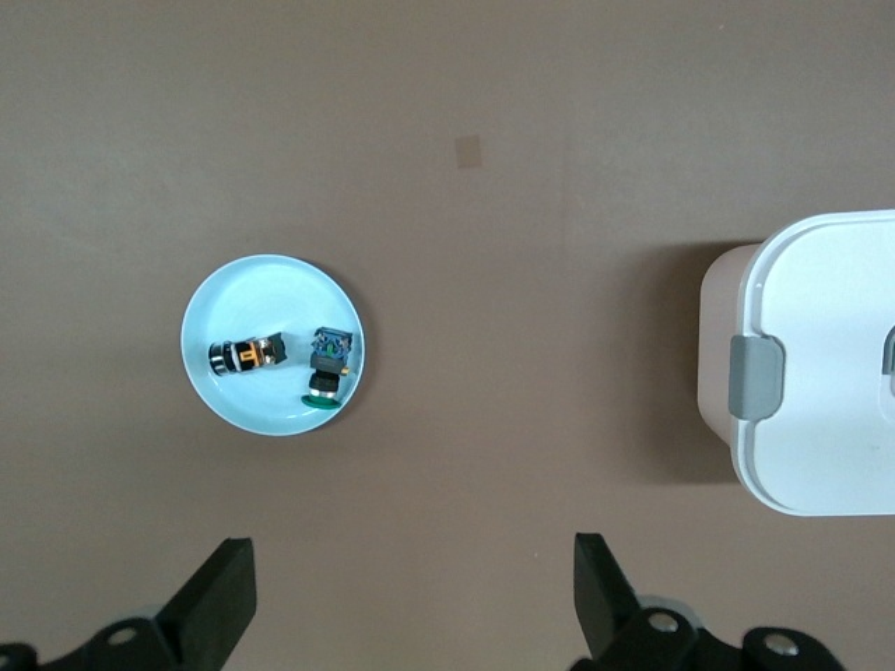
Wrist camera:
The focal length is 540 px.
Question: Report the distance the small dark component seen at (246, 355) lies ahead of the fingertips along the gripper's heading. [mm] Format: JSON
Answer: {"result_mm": 365}

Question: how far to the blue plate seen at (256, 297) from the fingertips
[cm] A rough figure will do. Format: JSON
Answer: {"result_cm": 44}

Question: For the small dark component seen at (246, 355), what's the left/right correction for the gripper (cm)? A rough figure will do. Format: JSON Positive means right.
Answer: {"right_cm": -19}

